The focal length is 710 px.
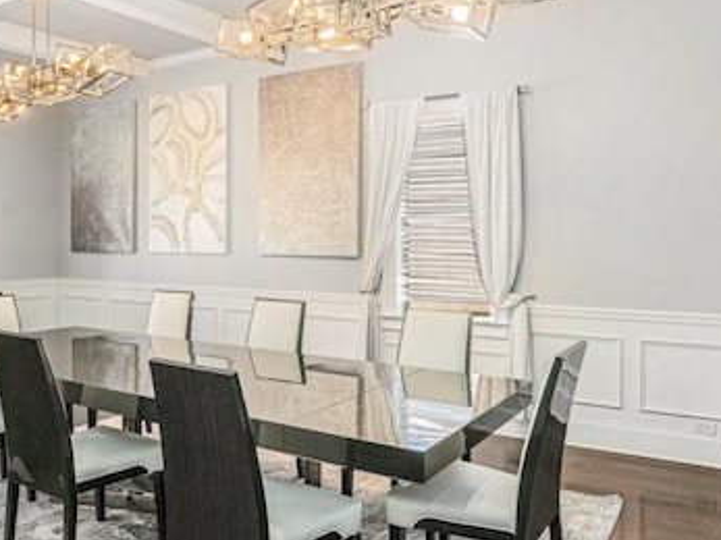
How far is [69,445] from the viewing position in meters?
2.67

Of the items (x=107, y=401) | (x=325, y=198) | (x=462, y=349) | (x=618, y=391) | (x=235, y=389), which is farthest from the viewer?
(x=325, y=198)

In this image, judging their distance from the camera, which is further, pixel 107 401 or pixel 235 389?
pixel 107 401

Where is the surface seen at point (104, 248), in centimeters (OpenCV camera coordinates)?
(-244, -21, 674)

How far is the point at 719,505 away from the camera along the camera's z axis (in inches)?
142

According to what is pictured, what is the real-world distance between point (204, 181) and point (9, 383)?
344cm

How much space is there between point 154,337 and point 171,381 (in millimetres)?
2244

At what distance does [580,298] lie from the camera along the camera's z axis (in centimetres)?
449

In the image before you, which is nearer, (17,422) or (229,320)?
(17,422)

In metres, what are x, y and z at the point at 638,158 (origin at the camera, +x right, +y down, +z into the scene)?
(1.67, -0.67, 4.26)

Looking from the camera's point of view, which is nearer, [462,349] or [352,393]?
[352,393]

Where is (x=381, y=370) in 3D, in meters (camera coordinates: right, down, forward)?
(0.10, 0.46, 3.33)

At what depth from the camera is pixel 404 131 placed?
194 inches

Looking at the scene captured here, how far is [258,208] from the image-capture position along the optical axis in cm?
572

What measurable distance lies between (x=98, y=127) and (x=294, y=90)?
2374 mm

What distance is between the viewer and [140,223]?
21.5ft

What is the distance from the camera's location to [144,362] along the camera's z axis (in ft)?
11.2

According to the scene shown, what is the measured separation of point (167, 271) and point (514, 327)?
10.7 feet

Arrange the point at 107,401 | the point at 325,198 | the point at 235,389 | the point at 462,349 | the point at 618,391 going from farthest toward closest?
the point at 325,198
the point at 618,391
the point at 462,349
the point at 107,401
the point at 235,389

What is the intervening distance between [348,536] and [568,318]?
2.58 metres

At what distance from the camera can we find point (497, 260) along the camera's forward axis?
15.1ft

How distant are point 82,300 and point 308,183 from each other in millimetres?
2948

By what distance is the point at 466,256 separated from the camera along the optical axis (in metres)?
4.87
